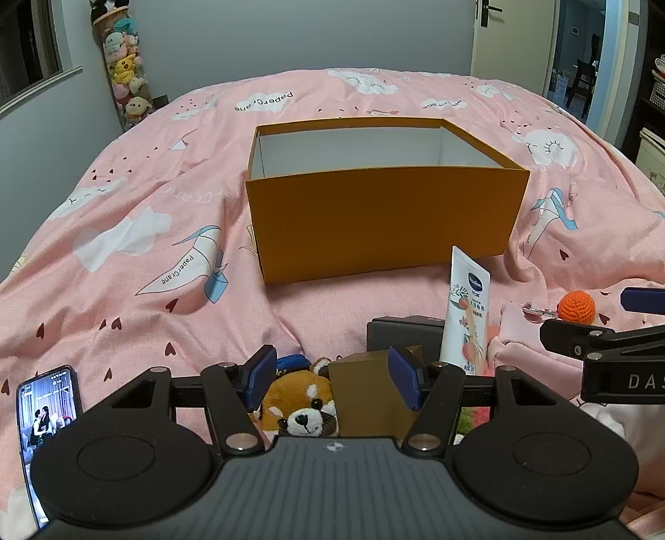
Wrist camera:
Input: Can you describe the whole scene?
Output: A black gripper with blue-tipped fingers is held over a bed with a pink patterned cover. On the bed are a large open box, a plush toy, a white tube, an orange ball, a phone and a few other small items. Behind the bed are a grey wall, a column of stuffed toys in the corner and an open door.
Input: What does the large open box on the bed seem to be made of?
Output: Cardboard
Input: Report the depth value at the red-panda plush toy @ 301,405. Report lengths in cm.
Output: 20.6
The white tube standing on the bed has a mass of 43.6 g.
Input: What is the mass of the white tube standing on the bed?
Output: The white tube has a mass of 43.6 g.
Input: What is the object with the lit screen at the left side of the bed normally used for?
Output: It is a smartphone, normally used for calling, messaging and viewing things on its screen.
